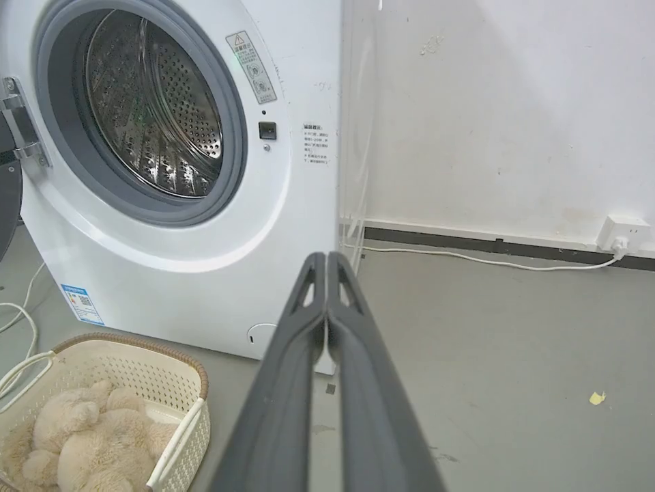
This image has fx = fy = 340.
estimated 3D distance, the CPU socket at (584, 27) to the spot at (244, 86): not in the image
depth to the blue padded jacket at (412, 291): no blue padded jacket in this image
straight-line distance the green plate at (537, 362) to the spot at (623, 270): can't see any green plate
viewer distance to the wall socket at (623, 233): 86.5 cm
